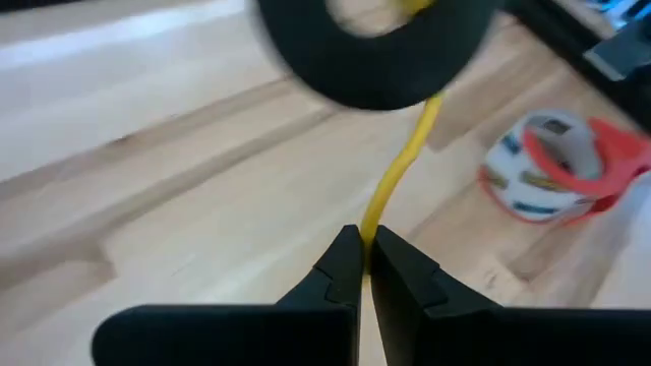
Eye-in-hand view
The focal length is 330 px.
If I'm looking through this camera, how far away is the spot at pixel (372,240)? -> 93 millimeters
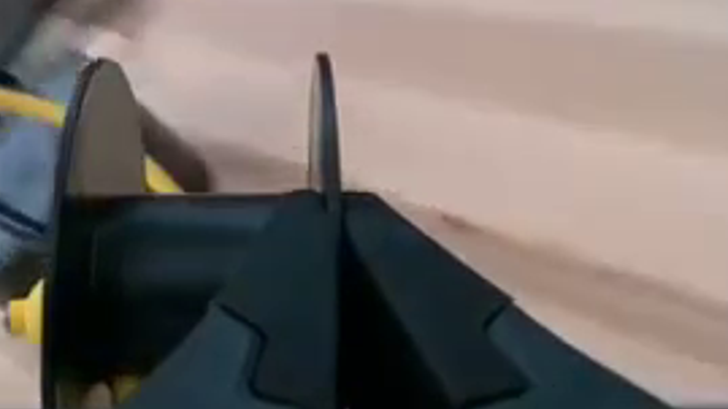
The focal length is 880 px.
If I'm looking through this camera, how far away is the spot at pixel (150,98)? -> 443 millimeters
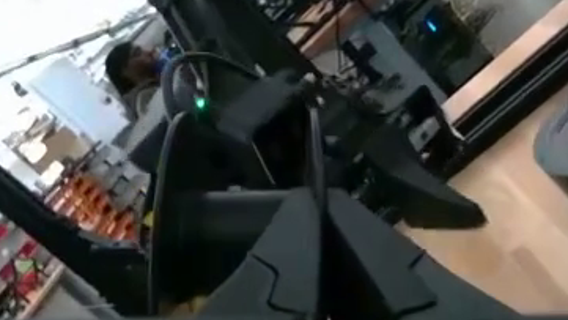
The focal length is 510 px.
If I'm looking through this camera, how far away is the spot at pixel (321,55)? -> 1987 millimeters
